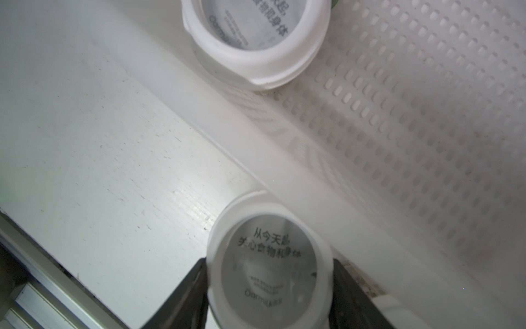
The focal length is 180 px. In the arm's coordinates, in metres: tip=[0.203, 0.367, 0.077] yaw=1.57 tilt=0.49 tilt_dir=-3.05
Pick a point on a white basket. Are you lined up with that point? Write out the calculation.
White basket: at (386, 145)
Going straight down, the gripper lands at: (269, 225)
Error right in the image ≈ 0.101 m
Error up in the image ≈ 0.066 m
Image right, in the arm's axes = (cos(yaw), sin(yaw)) = (cos(1.57), sin(1.57)) = (0.001, 1.000)
Image up, in the arm's axes = (-sin(yaw), cos(yaw)) = (-1.000, 0.001)
Move = error right * image right + error up * image up = 0.101 * (0.001, 1.000) + 0.066 * (-1.000, 0.001) = (-0.066, 0.101) m
Goal = tip + move = (0.203, 0.367) + (-0.066, 0.101) = (0.137, 0.468) m
Length of the move = sqrt((-0.066)^2 + 0.101^2) = 0.121 m
Lined up (within 0.02 m)? 0.121 >= 0.02, so no
